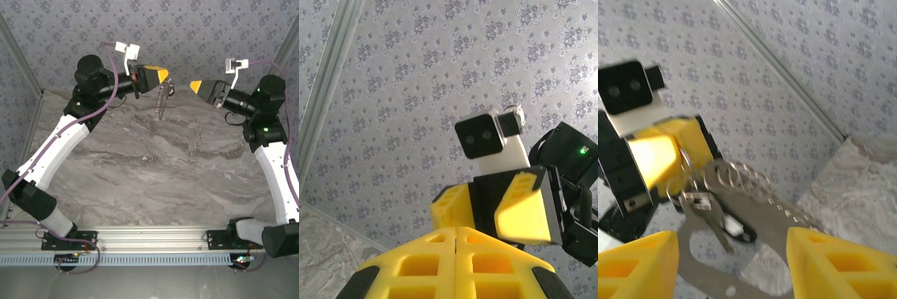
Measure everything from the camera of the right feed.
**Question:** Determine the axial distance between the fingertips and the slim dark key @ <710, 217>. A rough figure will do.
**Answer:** 5 cm more.

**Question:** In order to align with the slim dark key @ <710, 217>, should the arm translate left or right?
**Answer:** Easy: left.

